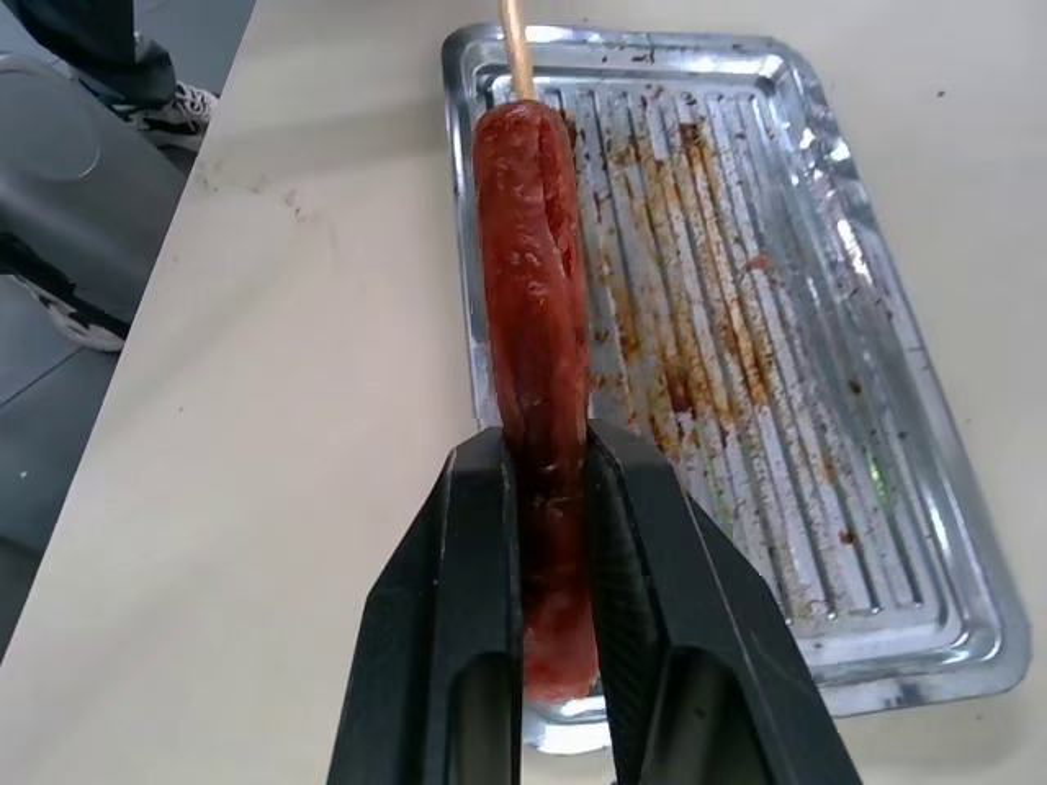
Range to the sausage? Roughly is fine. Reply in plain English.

From the lens, the sausage is about 91 mm away.

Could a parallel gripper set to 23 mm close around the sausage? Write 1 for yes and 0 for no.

1

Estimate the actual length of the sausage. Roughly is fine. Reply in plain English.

In real life, the sausage is about 93 mm long.

